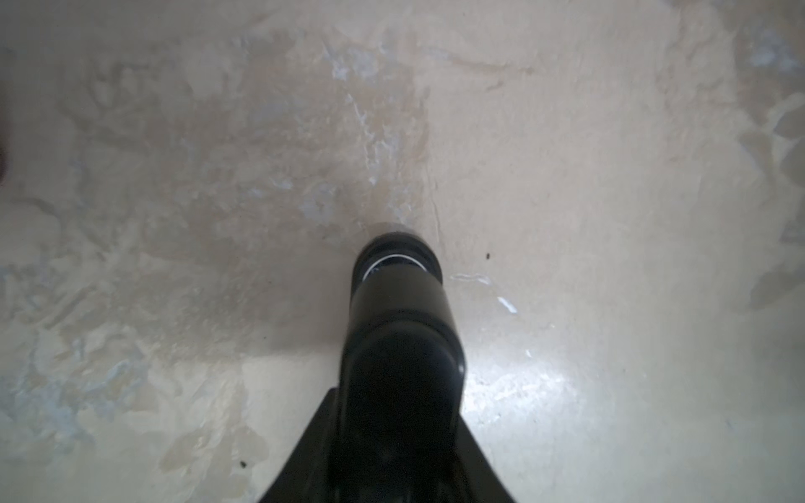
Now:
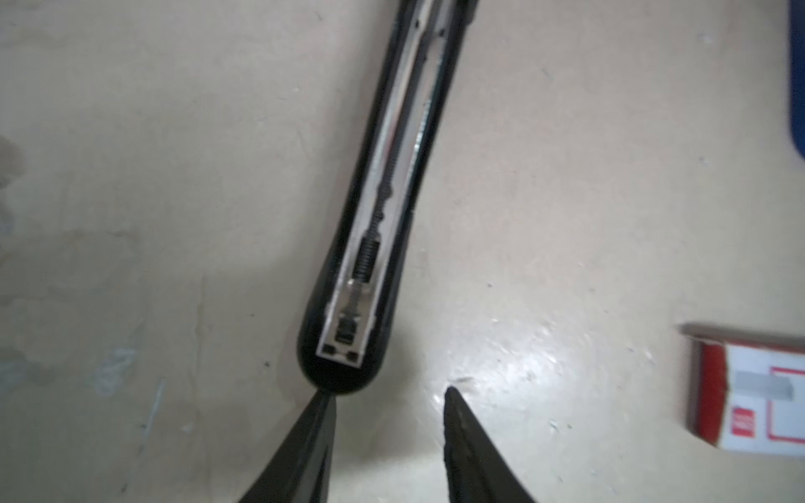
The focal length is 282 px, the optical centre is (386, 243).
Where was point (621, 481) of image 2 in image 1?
out of view
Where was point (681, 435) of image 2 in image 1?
out of view
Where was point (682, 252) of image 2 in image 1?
out of view
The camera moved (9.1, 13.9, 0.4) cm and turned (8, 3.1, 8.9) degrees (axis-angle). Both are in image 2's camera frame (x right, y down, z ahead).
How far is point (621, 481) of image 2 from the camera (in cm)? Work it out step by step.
Same point in image 1: out of view, so can't triangulate
Estimated depth ~ 11.8 cm
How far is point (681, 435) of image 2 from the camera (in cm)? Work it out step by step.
Same point in image 1: out of view, so can't triangulate
Estimated depth ~ 12.1 cm
